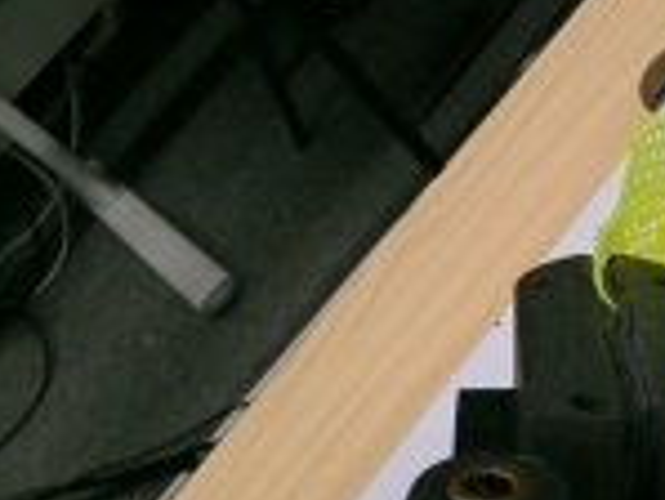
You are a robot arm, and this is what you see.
Query: So how far is the spot at (149,408) from the spot at (91,421) in feet?
Result: Around 0.4 feet, point to point.
Query: How far into the scene is the spot at (118,493), counting from the camera in feet?
Result: About 4.6 feet from the camera.
Query: What depth would a depth sensor at the camera report for the spot at (104,203) in feet?
Result: I'd say 5.6 feet.
Query: Looking at this photo, what's the depth of the spot at (372,229) in feet?
Result: Around 4.6 feet.
Query: how far away is the spot at (363,310) from the spot at (372,229)
Measure in feet.
Result: Just about 3.2 feet.
Query: Depth difference? the spot at (91,421) vs. the spot at (426,332). Measure in feet.
Result: Roughly 3.6 feet farther from the camera.
Query: i need the depth for the spot at (363,310)
Measure in feet.
Result: Close to 1.5 feet.
